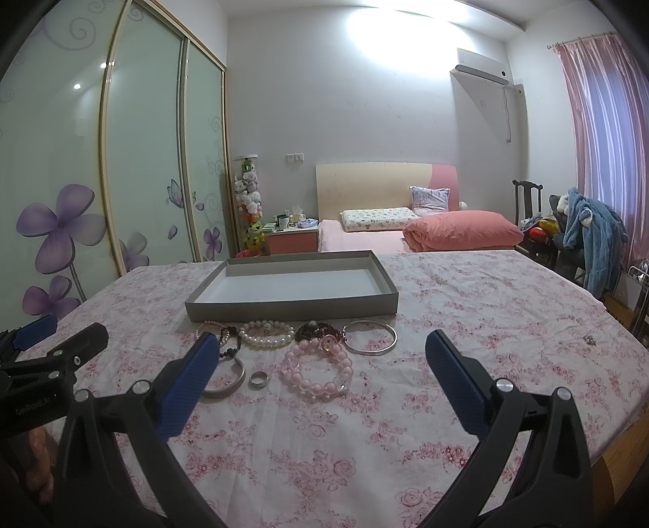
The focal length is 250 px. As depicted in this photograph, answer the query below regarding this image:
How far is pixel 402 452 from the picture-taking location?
15.2 centimetres

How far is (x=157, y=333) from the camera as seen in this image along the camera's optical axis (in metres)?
0.319

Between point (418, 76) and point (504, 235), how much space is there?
198.0cm

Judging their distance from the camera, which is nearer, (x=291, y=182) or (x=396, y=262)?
(x=396, y=262)

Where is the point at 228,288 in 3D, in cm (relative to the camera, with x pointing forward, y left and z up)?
(46.8, 18.8, -4.7)

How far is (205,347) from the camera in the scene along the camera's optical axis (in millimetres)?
93

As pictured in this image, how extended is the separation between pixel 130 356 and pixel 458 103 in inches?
124.39

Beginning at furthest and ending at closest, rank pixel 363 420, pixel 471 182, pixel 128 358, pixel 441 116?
pixel 471 182 → pixel 441 116 → pixel 128 358 → pixel 363 420

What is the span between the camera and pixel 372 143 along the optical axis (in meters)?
2.228

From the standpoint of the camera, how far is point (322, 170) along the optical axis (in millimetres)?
2270

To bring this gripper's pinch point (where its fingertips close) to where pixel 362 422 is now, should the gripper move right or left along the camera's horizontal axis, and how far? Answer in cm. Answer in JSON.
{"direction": "right", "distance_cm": 3.3}

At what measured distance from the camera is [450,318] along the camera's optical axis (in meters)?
0.326

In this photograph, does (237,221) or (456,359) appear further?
(237,221)

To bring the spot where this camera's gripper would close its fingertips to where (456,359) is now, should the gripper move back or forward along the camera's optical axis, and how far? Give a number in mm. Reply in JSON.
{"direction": "back", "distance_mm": 49}

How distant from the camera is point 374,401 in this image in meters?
0.210

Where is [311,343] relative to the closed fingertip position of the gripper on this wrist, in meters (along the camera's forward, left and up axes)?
(0.166, 0.016, -0.060)

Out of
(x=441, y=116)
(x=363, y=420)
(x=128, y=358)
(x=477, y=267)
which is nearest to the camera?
(x=363, y=420)

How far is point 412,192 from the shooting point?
2.254 meters

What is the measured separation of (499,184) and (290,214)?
246.6 centimetres

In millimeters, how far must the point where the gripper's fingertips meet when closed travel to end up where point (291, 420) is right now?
127

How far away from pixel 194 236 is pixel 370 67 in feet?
7.636

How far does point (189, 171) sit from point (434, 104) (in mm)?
2433

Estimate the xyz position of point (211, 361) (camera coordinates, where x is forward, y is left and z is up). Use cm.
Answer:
(9.5, 4.8, -4.2)

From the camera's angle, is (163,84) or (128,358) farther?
(163,84)

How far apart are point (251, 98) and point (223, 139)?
50.7cm

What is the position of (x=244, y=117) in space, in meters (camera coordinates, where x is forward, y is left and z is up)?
(2.110, 0.792, 1.484)

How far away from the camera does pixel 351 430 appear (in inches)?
7.10
